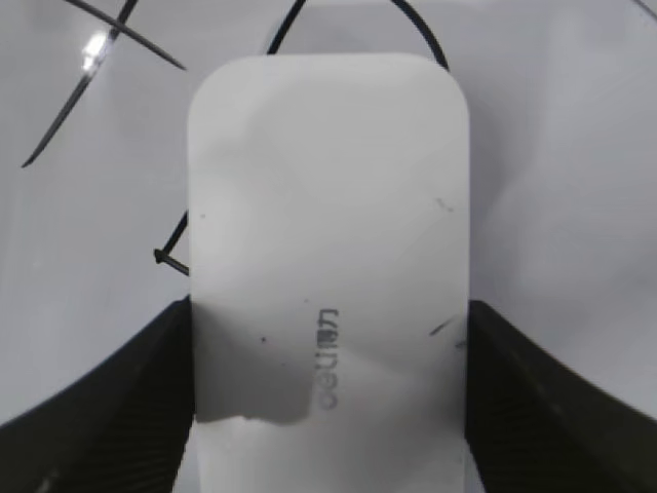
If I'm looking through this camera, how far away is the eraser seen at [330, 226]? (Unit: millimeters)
107
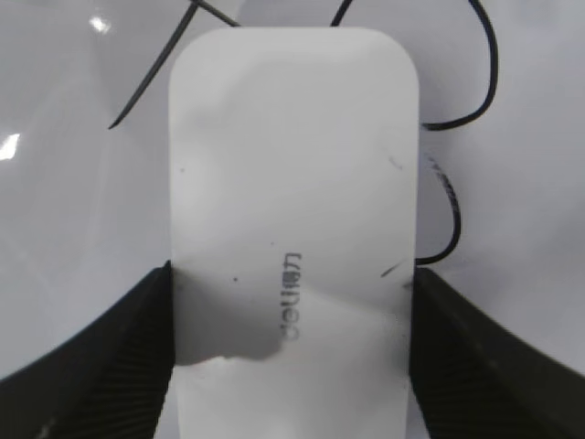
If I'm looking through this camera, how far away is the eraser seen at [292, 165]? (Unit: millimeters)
111
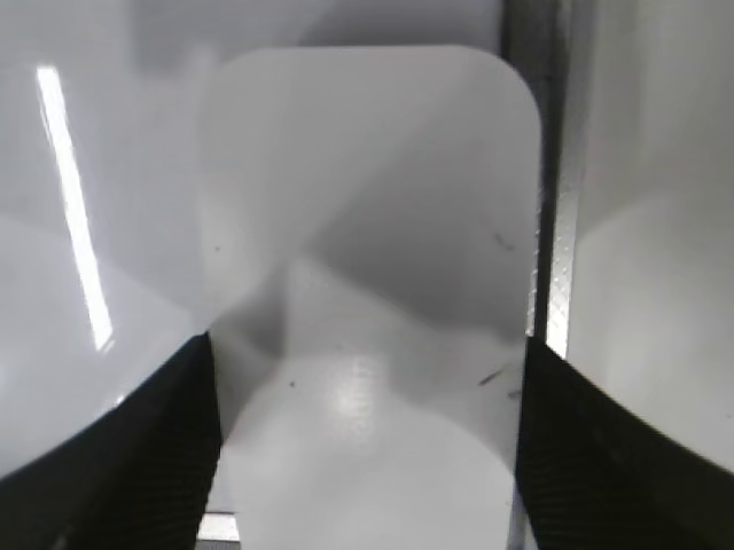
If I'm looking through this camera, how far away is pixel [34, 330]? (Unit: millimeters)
169
